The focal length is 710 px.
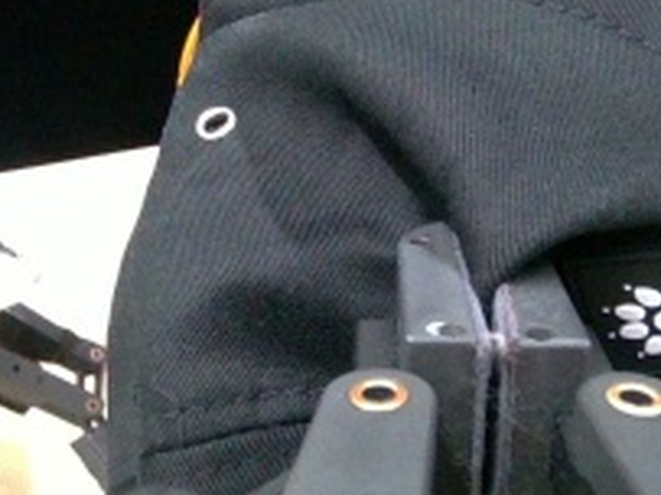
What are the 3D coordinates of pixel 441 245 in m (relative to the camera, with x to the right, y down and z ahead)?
(0.015, 0.000, 0.097)

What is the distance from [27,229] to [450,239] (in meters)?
0.504

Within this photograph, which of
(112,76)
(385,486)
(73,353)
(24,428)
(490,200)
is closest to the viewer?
(385,486)

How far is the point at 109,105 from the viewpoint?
49.50 inches

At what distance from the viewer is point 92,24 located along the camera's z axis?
3.773ft

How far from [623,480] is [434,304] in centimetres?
3.0

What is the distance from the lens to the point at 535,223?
92 mm

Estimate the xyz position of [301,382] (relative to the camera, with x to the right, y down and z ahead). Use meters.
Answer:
(-0.004, 0.019, 0.103)

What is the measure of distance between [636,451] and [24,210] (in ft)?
1.852

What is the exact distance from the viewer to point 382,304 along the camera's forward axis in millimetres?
104

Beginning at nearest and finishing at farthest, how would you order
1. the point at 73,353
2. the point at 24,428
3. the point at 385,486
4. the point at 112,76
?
the point at 385,486 < the point at 73,353 < the point at 24,428 < the point at 112,76

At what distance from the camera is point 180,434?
0.099 m

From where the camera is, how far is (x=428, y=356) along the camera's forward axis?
0.078 metres

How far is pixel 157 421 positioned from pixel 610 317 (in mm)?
64

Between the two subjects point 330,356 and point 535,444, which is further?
point 330,356

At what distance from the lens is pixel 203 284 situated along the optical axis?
10.5cm

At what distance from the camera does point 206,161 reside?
0.122m

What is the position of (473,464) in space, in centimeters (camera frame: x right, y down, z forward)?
(1.7, 2.5, 8.2)

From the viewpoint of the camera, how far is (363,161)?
0.373 feet

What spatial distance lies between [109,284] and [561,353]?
459 mm

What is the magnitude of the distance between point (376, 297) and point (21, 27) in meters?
1.160

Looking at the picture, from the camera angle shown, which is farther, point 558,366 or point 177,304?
point 177,304

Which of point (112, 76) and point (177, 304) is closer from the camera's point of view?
point (177, 304)
